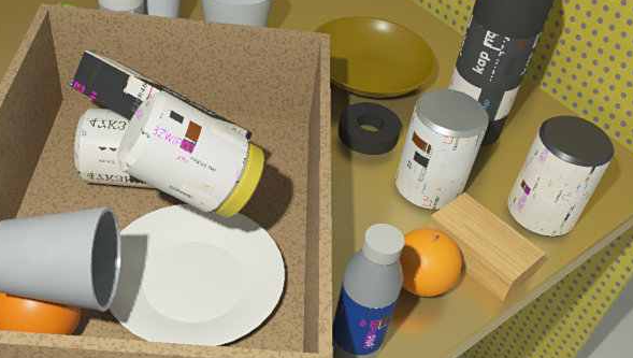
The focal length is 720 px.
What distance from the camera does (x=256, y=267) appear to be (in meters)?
0.674

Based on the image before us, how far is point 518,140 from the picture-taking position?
87.3 cm

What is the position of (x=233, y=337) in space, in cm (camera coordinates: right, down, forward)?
(-7.0, 13.3, 60.7)

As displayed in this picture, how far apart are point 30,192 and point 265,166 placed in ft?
0.792

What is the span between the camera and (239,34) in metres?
0.762

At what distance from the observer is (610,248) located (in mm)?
996

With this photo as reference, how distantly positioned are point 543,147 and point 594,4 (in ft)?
0.893

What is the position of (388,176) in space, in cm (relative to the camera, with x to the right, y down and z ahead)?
(8.0, -0.2, 80.1)

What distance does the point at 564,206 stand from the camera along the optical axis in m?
0.728

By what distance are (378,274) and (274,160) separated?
27.7 cm

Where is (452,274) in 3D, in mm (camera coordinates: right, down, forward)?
(124, 87, 657)

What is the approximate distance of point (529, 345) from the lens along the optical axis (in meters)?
1.205

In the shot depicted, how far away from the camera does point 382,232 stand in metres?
0.549

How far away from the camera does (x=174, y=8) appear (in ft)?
2.871

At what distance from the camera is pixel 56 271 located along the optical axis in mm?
503
